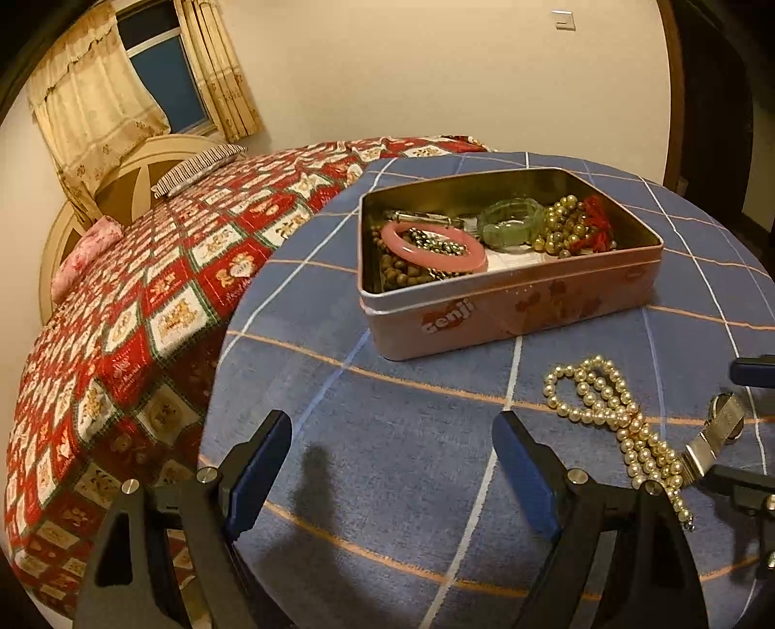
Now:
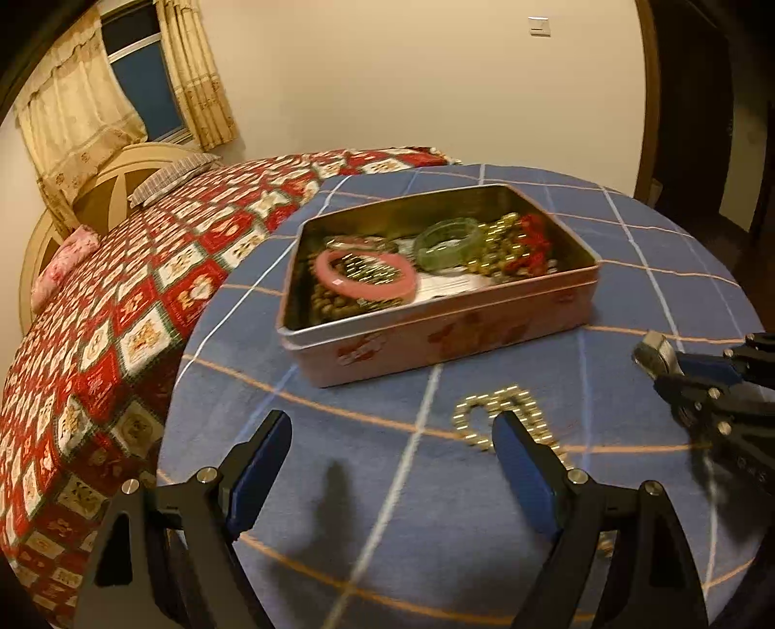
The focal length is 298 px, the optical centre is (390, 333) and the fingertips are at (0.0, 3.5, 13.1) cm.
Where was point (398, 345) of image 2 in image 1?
[481, 315]
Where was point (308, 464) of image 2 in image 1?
[389, 441]
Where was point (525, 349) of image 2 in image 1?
[598, 324]
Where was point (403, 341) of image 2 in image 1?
[486, 311]
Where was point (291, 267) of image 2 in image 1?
[360, 234]
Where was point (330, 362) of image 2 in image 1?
[411, 331]
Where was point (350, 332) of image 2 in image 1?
[436, 297]
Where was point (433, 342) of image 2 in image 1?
[519, 312]
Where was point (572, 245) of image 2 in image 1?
[635, 226]
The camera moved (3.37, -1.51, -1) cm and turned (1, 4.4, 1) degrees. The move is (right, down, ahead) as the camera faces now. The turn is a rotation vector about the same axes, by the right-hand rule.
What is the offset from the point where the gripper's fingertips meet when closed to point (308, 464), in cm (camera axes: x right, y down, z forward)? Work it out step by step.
Same point in image 1: (389, 441)
Lens distortion: too large to triangulate
Depth by eye ≈ 14.1 cm
Right of the camera ≈ -4.3 cm
Down from the camera ≈ 6.8 cm
From the fingertips = (right, down, depth) − fingertips = (-4.3, 6.8, 14.1) − (0.0, 3.5, 13.1) = (-4.3, 3.3, 1.0) cm
Between the fingers? no
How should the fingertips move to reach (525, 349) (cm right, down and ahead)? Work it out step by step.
Same point in image 1: (598, 324)
Lens distortion: too large to triangulate
Depth by eye ≈ 17.5 cm
Right of the camera ≈ 8.5 cm
Down from the camera ≈ 1.0 cm
From the fingertips = (right, down, depth) − fingertips = (8.5, 1.0, 17.5) − (0.0, 3.5, 13.1) = (8.5, -2.5, 4.4) cm
Between the fingers? no
